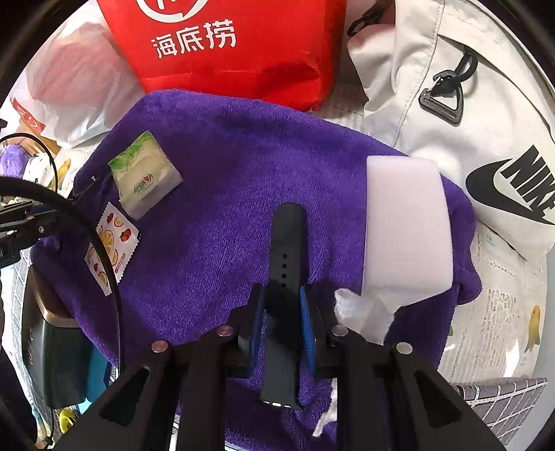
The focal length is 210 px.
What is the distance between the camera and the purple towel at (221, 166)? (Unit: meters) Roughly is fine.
0.16 meters
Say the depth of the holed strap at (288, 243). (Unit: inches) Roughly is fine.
5 inches
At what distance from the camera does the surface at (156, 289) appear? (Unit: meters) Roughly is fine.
0.13 meters
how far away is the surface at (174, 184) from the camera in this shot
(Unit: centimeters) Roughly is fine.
15 centimeters
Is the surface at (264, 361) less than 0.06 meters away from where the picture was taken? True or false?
false
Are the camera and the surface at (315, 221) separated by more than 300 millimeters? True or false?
false
